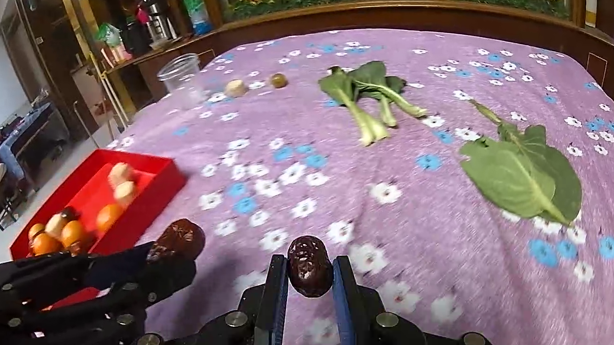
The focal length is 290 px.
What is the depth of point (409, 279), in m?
0.175
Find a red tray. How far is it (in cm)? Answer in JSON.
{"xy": [158, 179], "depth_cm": 27.2}
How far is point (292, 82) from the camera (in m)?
0.445
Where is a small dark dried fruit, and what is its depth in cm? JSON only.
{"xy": [311, 272], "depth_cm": 11.3}
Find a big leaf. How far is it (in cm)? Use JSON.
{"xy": [499, 171], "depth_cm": 20.5}
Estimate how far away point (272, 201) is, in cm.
25.5
